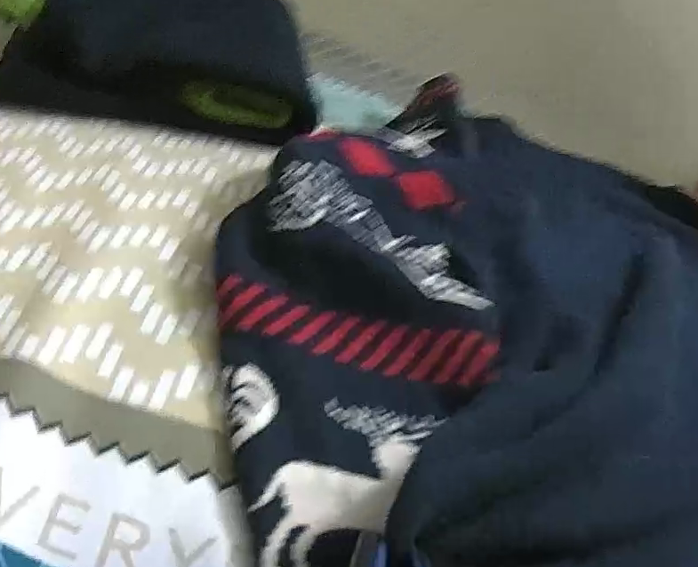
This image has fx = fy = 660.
[request] For the surface at (163, 74) and the bedspread located at (36, 245), which is farther from the camera?
[reply] The surface at (163, 74)
[request] Along the viewing direction, how far away is the folded dark garment located at (157, 43)?
[reply] 34.6 cm
[request] depth from camera for the surface at (28, 395)
[reply] 18.5 cm
